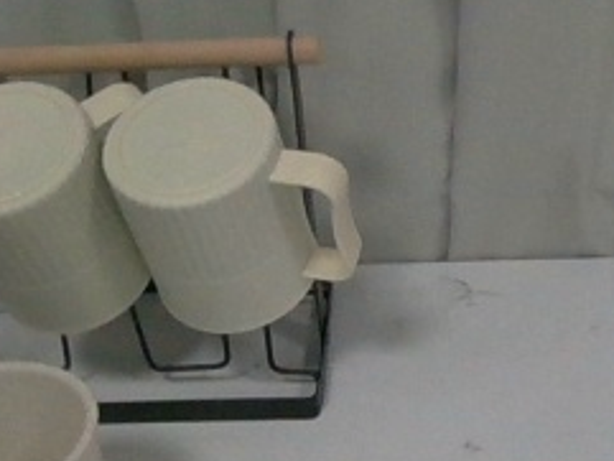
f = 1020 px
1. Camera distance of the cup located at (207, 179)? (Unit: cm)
around 41.8 centimetres
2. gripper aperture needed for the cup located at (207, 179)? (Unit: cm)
around 8.7 centimetres
